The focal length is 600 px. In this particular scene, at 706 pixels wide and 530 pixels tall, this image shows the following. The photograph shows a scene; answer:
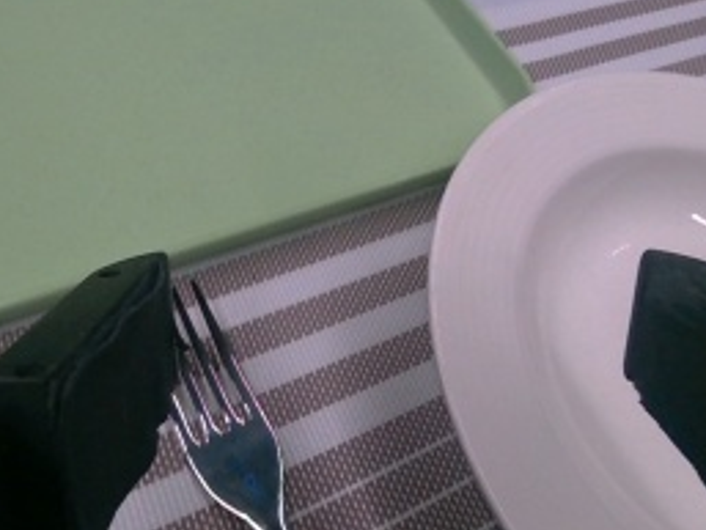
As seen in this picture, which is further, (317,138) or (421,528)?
(317,138)

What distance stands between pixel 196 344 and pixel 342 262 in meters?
0.06

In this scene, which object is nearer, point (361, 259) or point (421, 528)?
point (421, 528)

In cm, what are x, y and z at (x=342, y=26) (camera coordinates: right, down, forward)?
(-0.5, -10.4, 25.6)

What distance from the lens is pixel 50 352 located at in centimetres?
6.7

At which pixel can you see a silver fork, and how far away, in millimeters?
(229, 446), 164 millimeters

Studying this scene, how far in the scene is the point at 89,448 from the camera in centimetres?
6.9

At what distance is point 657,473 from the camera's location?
178mm

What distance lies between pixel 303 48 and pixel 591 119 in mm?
118

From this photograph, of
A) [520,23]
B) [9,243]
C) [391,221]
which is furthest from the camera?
[520,23]

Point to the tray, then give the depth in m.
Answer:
(45, 94), 0.212 m

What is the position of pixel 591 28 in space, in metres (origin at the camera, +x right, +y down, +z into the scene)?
(0.117, -0.116, 0.289)

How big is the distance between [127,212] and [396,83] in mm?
119

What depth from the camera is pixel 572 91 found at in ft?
0.69

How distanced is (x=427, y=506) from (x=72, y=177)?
0.500 ft

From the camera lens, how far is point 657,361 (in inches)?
3.47

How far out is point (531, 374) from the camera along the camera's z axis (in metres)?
0.16

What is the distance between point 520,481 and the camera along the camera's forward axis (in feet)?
0.46

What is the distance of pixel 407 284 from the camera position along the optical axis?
7.92 inches

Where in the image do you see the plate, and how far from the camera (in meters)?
(660, 234), 0.219 meters
